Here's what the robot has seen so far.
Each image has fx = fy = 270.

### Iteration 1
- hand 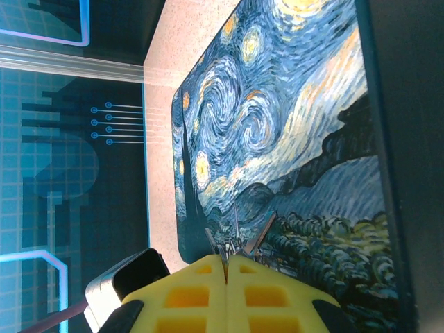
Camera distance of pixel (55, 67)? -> 73 cm
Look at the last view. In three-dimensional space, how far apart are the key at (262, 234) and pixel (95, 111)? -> 79 cm
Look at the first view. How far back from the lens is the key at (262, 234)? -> 11 cm

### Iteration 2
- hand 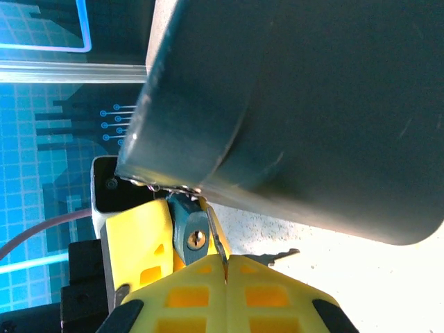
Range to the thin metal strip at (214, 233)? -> 12 cm
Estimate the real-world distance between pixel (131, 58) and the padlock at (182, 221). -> 81 cm
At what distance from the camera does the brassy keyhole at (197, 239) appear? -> 11 cm
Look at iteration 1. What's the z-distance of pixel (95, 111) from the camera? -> 77 cm

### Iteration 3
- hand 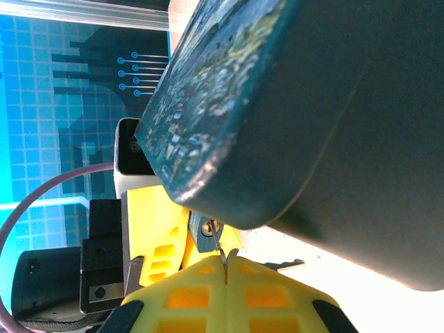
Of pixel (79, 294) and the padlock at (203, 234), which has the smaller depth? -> The padlock at (203, 234)
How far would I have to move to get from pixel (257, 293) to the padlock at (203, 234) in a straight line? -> 5 cm
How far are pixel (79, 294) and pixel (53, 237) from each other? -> 59 cm
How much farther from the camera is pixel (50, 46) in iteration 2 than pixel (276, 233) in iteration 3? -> 42 cm

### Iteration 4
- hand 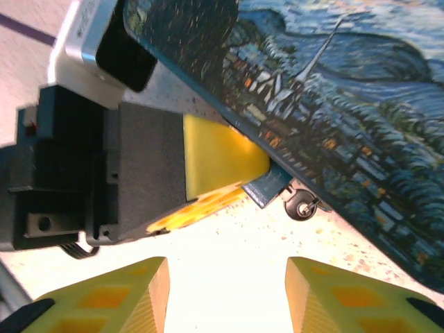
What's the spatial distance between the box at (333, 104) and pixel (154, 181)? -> 7 cm
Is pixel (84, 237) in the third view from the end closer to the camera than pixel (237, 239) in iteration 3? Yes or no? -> No
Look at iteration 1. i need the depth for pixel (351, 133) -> 7 cm
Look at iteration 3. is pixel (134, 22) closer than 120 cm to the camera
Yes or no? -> Yes
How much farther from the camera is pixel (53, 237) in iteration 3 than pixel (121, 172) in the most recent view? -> 58 cm
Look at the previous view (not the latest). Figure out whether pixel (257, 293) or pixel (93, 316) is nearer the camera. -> Pixel (257, 293)
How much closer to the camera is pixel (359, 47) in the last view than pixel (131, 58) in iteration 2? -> 71 cm
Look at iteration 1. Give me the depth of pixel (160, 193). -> 59 cm
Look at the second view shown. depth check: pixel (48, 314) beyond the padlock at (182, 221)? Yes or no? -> Yes
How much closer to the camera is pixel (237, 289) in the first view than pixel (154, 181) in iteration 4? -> 4 cm
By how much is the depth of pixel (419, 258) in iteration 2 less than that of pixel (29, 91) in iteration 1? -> 59 cm
